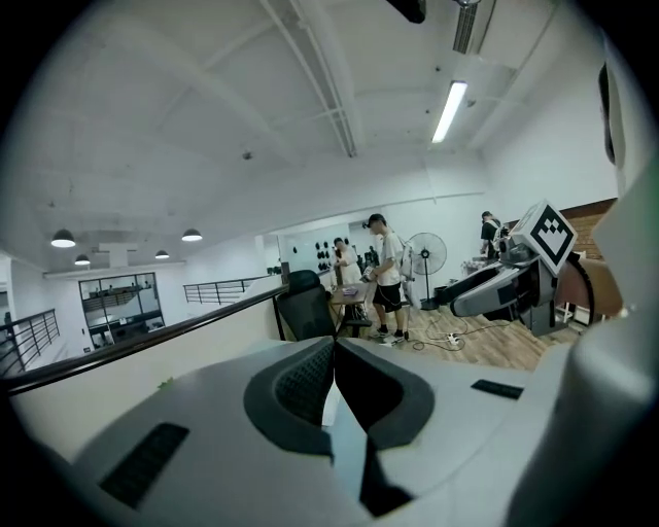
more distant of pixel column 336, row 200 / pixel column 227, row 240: pixel column 227, row 240
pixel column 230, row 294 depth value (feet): 16
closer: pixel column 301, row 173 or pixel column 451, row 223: pixel column 451, row 223
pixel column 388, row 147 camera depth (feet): 10
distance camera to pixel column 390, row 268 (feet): 6
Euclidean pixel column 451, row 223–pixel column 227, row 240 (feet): 20
